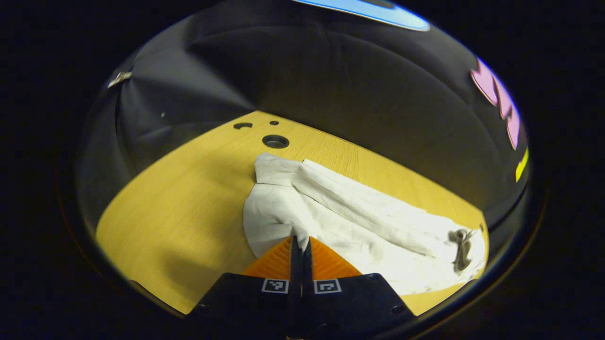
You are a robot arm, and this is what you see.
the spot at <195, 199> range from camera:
0.150 meters
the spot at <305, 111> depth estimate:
0.340 meters
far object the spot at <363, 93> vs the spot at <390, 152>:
the spot at <390, 152>
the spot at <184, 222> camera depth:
0.122 meters
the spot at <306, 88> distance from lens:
0.280 meters
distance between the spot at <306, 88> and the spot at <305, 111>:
0.071 meters
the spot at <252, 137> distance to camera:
0.294 meters
